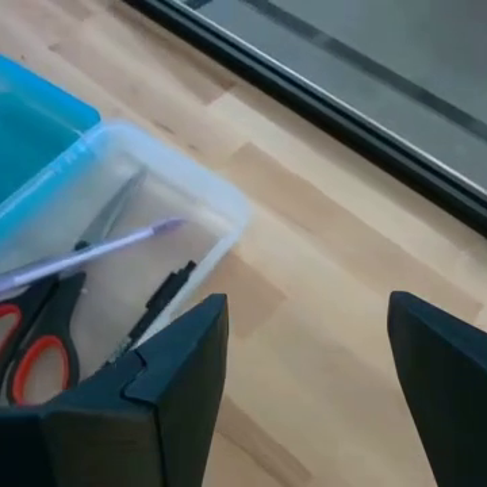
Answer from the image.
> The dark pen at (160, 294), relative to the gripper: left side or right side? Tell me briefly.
Easy: left.
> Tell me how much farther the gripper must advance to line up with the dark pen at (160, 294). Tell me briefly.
Something like 16.2 cm.
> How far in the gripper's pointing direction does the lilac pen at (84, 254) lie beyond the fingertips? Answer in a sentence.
The lilac pen at (84, 254) is 17.2 cm ahead.
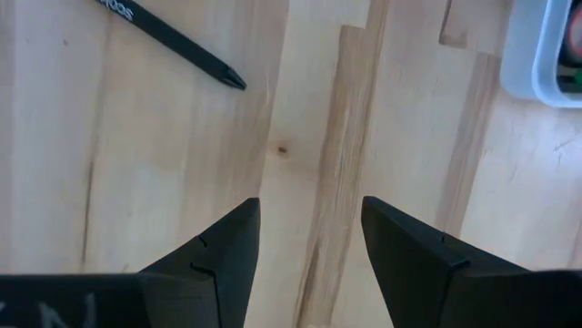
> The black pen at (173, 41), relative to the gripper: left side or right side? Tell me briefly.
Easy: left.
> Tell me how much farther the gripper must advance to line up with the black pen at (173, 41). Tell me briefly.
Something like 6.9 cm.
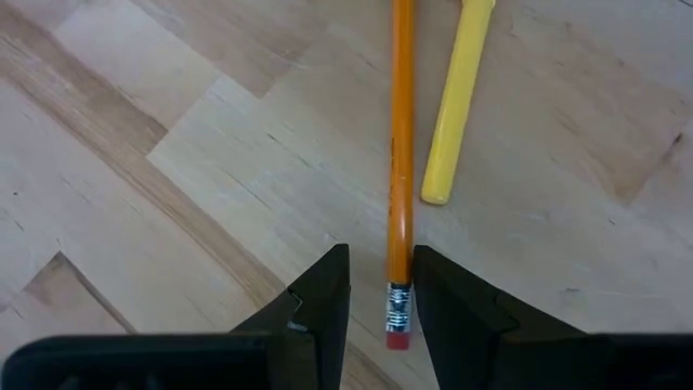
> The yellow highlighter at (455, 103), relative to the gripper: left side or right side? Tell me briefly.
Easy: right.
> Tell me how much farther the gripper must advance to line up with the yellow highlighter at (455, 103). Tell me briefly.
Something like 2.8 cm.
